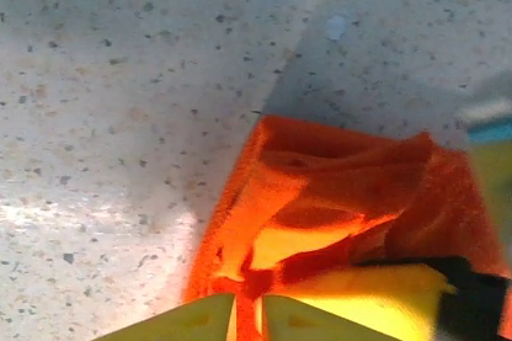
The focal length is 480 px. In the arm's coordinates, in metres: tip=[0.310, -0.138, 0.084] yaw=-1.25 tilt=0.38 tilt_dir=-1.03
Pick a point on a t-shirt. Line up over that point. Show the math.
T-shirt: at (339, 182)
Spot straight below the gripper: (166, 168)
Gap right in the image ~ 0.044 m
Gap up in the image ~ 0.003 m
Image right, in the arm's axes = (cos(yaw), sin(yaw)) = (cos(-1.25), sin(-1.25)) = (0.315, -0.949)
Image up, in the arm's axes = (-sin(yaw), cos(yaw)) = (0.949, 0.315)
Move = gap right * image right + gap up * image up = 0.044 * (0.315, -0.949) + 0.003 * (0.949, 0.315) = (0.017, -0.041) m
New position = tip + move = (0.310, -0.138) + (0.017, -0.041) = (0.327, -0.179) m
Distance to move = sqrt(0.017**2 + (-0.041)**2) = 0.044 m
Lined up to begin with (within 0.02 m)? 0.044 >= 0.02, so no
